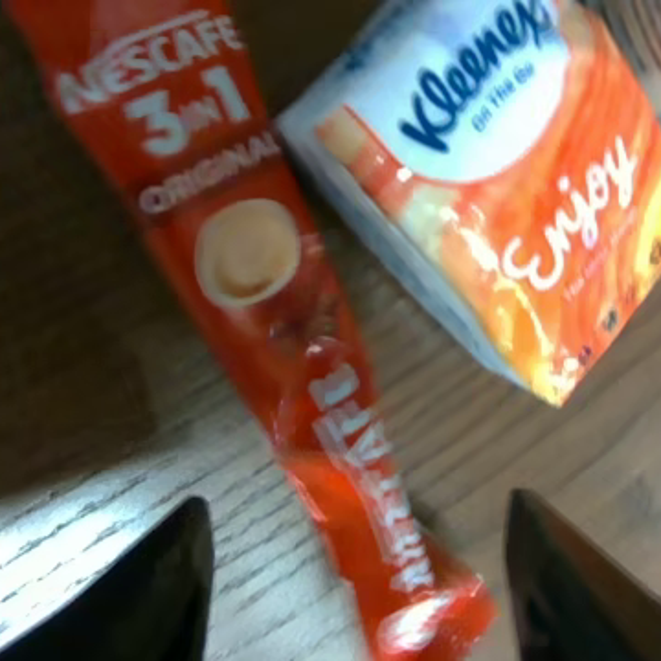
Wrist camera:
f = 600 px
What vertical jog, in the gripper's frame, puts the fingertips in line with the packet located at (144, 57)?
7.1 centimetres up
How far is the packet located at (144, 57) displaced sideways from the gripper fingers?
2.8 centimetres to the left
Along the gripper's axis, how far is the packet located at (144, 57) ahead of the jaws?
1.9 centimetres
